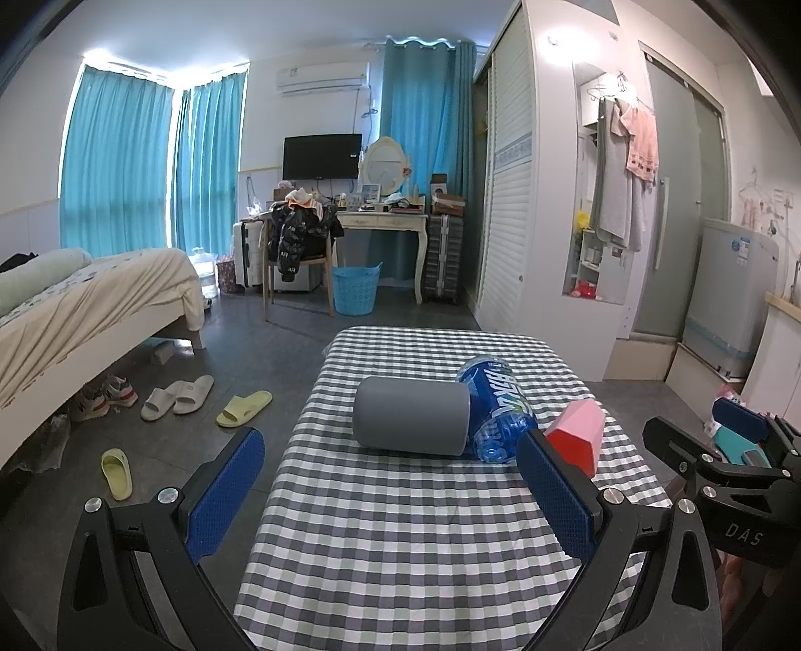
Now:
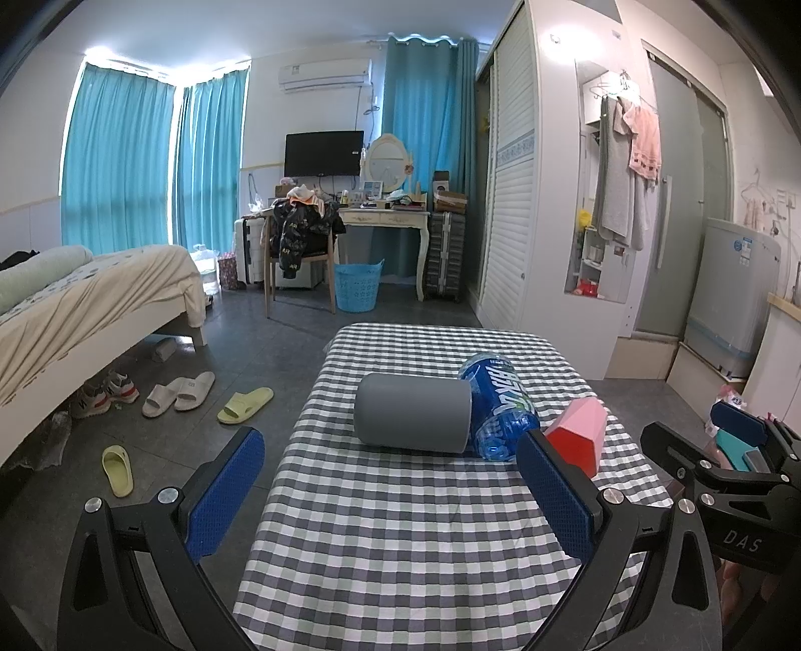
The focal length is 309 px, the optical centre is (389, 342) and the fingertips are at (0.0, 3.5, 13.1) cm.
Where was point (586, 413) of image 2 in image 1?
[584, 415]
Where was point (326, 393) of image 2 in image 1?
[325, 396]
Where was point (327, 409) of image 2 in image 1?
[326, 412]
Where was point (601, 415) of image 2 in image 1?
[599, 417]
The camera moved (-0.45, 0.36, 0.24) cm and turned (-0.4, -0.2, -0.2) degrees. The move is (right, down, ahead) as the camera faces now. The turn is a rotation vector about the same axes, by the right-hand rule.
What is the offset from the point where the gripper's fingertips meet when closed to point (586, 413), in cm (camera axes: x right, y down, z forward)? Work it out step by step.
In image 1: (584, 415)
Lens distortion: too large to triangulate
Estimated depth ≈ 25.0 cm
Right of the camera ≈ 19.2 cm
Down from the camera ≈ 6.9 cm
Offset = (right, down, depth) - fingertips = (19.2, 6.9, 25.0) - (0.0, 3.5, 13.1) = (19.2, 3.4, 11.9) cm
Would closing now pinch that exact spot? no
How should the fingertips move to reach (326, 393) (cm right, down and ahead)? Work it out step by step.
In image 1: (325, 396)
Lens distortion: small
Without the rotation = (325, 396) rotated by (0.4, 0.2, 0.2) degrees = (326, 394)
Shift in y = 394 - 393 = 1 px, too small to triangulate
Estimated depth ≈ 36.8 cm
Right of the camera ≈ -7.7 cm
Down from the camera ≈ 6.2 cm
Offset = (right, down, depth) - fingertips = (-7.7, 6.2, 36.8) - (0.0, 3.5, 13.1) = (-7.7, 2.7, 23.7) cm
Would closing now pinch that exact spot? no
